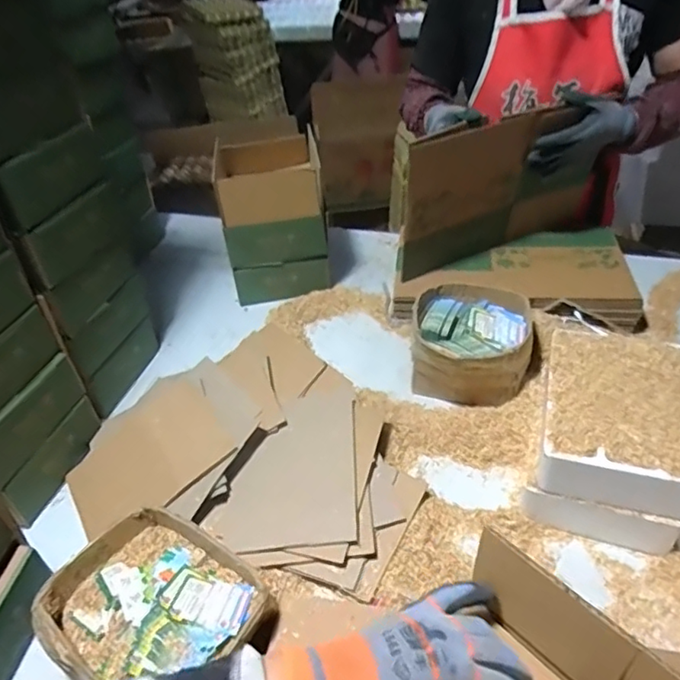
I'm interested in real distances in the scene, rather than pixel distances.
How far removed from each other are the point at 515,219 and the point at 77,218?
0.772 m

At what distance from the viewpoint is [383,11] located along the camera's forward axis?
2521 millimetres

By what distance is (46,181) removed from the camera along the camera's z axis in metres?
0.760

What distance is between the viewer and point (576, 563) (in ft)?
2.319

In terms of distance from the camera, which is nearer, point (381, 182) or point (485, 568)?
point (485, 568)

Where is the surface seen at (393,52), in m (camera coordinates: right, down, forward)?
(0.248, -1.322, 2.623)

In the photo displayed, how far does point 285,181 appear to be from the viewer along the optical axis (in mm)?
1043

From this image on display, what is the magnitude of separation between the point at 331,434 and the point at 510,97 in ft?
2.285

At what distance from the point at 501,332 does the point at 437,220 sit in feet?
0.790

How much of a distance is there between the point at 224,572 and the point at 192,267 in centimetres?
78.7

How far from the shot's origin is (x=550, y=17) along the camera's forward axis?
97.9 cm

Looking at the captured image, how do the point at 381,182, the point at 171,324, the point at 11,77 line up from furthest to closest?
the point at 381,182
the point at 171,324
the point at 11,77

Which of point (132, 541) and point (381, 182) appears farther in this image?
point (381, 182)

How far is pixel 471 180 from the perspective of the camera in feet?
3.217

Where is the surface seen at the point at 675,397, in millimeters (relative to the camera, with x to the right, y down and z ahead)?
(415, 71, 706)

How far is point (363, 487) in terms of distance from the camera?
76.6 centimetres

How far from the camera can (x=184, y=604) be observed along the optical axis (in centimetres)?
64.2

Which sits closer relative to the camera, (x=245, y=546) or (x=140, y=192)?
(x=245, y=546)

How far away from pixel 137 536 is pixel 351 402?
347 millimetres

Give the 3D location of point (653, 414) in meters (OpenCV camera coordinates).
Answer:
(0.379, 0.090, 0.688)

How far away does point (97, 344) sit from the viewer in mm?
927

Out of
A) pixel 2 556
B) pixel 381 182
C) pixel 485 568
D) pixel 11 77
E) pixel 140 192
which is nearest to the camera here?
pixel 485 568

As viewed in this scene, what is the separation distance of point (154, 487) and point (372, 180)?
176.0 cm
